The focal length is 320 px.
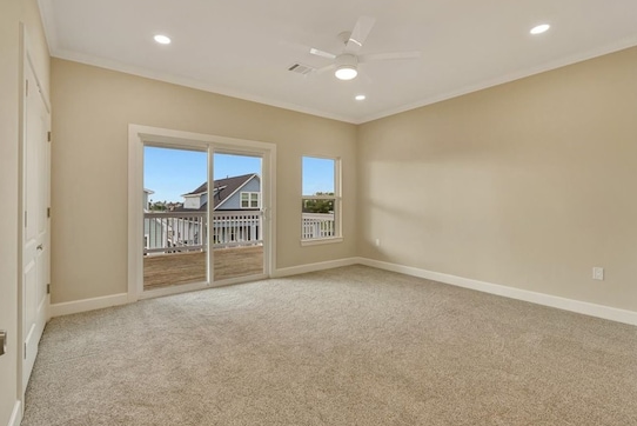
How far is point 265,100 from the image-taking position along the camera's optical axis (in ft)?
15.3

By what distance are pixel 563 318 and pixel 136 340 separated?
4.04 metres

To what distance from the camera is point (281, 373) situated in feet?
7.33

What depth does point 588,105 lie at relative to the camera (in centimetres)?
343

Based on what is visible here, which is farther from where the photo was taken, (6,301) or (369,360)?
(369,360)

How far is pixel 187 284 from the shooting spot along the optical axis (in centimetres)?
413

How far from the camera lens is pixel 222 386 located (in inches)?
81.4

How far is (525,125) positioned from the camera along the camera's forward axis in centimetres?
388

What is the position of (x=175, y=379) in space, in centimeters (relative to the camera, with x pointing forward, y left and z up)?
(213, 95, -110)

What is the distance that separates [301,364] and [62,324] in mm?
2333

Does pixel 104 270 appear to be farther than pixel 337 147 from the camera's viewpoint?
No

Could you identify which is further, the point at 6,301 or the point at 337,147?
the point at 337,147

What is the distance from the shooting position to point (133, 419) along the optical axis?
5.73 feet

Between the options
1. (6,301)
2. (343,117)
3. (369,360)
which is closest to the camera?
(6,301)

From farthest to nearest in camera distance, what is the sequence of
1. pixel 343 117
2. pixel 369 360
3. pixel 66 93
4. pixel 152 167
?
1. pixel 343 117
2. pixel 152 167
3. pixel 66 93
4. pixel 369 360

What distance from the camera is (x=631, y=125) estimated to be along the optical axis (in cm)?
319

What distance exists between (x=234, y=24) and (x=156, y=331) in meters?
2.81

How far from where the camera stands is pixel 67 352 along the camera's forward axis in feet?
7.93

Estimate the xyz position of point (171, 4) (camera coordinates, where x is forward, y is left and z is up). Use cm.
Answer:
(244, 117, 165)

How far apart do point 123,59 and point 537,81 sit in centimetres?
463

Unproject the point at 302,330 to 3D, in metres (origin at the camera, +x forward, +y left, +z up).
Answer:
(2.98, 0.15, -1.07)

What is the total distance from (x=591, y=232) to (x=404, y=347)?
2416mm

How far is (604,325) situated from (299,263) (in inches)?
142
